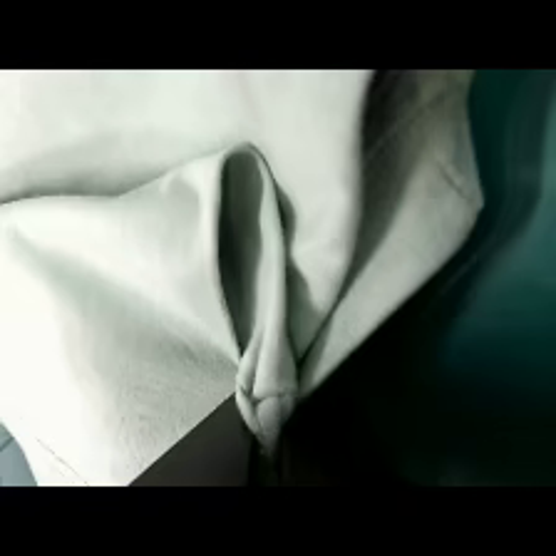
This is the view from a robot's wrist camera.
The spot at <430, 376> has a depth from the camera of 157 millimeters.
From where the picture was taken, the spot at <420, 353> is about 157 millimeters away.
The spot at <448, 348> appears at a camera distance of 154 millimeters.
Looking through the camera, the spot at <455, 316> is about 152 millimeters away.
